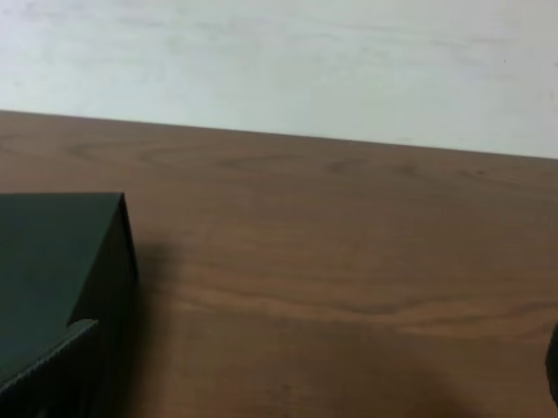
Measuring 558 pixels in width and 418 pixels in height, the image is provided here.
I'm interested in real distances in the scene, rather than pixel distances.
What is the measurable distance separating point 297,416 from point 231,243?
17.8cm

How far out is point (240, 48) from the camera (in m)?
0.562

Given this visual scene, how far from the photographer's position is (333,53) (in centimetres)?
55.0

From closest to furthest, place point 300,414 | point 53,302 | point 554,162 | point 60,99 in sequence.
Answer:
point 53,302, point 300,414, point 554,162, point 60,99

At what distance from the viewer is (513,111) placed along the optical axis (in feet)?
1.827

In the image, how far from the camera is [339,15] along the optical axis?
52.4 cm

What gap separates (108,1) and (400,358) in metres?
0.545

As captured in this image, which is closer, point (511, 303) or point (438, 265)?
point (511, 303)

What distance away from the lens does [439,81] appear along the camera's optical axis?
21.66 inches

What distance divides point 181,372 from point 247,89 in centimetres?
41.0

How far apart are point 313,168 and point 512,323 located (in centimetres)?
28.9

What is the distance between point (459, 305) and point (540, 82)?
368mm

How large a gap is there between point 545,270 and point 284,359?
260 millimetres

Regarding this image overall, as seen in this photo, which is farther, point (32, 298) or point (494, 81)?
point (494, 81)

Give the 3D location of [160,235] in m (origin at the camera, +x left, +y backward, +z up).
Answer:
(0.110, -0.409, -0.024)

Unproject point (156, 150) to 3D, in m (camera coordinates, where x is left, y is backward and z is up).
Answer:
(0.157, -0.561, 0.075)

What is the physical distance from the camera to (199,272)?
1.204 feet

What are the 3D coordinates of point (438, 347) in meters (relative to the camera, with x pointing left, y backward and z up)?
(-0.116, -0.304, -0.100)

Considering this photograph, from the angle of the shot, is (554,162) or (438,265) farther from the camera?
(554,162)

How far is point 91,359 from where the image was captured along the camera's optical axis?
0.288 feet

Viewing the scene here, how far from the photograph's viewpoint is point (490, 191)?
500 mm

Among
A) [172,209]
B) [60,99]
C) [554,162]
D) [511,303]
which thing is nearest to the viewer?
[511,303]

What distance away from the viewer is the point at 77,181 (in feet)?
1.605
